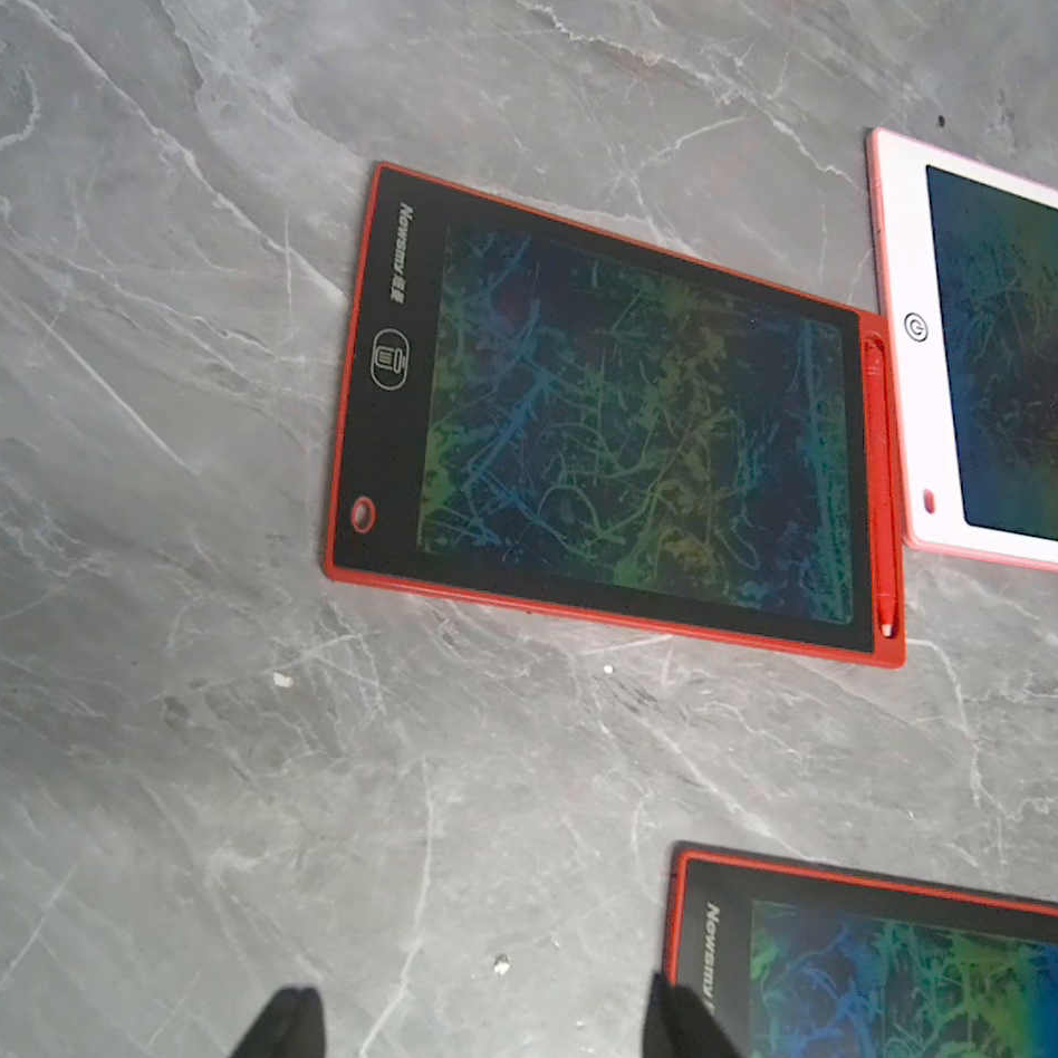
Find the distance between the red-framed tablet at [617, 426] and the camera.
0.274 metres
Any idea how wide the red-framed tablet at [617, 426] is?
0.142 metres
